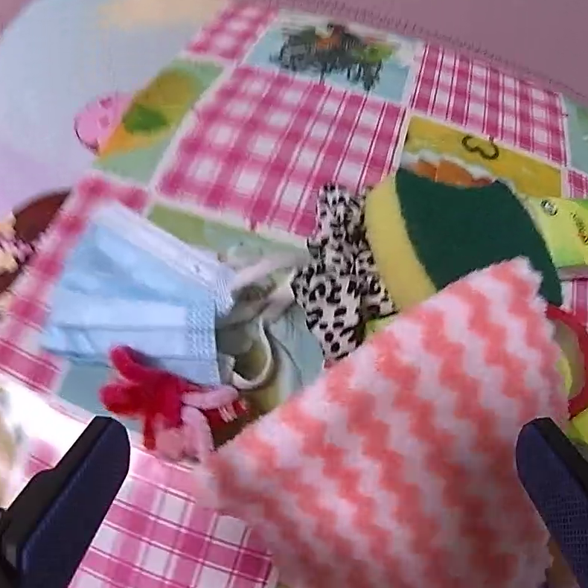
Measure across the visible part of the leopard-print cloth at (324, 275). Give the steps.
Physical size: about 3.9 cm
Edges: (290, 286), (375, 260)
Size in pixels = sqrt((375 - 290)^2 + (286 - 260)^2) = 89 px
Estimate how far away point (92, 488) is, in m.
0.084
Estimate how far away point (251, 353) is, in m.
0.209
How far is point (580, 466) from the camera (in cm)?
8.1
